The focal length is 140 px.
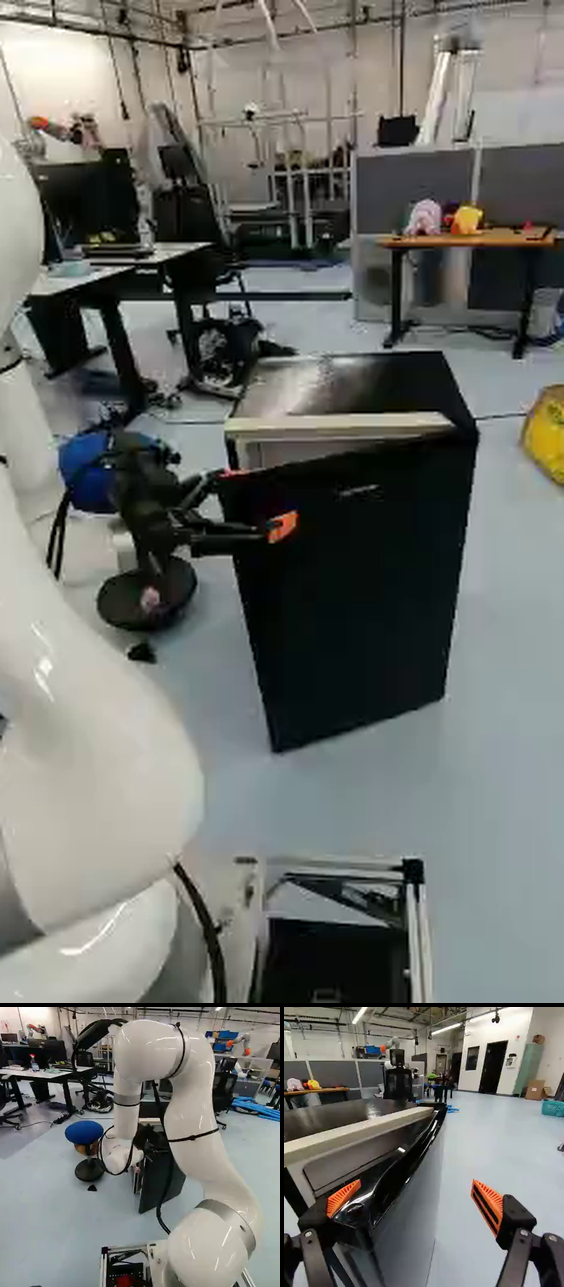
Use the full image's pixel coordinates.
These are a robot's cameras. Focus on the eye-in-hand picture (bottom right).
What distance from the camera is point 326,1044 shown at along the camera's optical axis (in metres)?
5.277

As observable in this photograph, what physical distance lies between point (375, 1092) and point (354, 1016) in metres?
4.870

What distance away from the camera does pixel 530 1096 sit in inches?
212.56

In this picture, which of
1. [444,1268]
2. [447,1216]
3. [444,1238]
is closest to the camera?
[444,1268]

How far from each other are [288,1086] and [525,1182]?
11.024 ft

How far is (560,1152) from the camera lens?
1.916m

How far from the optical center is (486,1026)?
5.958 meters

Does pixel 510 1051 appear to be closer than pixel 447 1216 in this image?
No

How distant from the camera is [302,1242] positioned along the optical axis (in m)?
0.090

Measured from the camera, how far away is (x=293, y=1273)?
0.296 ft

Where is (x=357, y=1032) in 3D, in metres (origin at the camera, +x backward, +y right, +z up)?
(-5.778, -2.797, 4.793)

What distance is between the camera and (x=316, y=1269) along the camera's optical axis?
0.246ft

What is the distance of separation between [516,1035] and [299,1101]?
704.5cm

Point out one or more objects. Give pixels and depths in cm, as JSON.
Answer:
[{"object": "cardboard box", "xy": [537, 1088], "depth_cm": 522.0}, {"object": "teal basket", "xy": [556, 1109], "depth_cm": 343.0}]

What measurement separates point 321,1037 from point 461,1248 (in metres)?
7.601

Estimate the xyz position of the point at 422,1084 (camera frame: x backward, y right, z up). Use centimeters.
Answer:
(-384.2, -3.0, 167.4)

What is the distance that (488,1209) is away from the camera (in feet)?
0.463

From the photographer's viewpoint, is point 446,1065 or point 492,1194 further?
point 446,1065
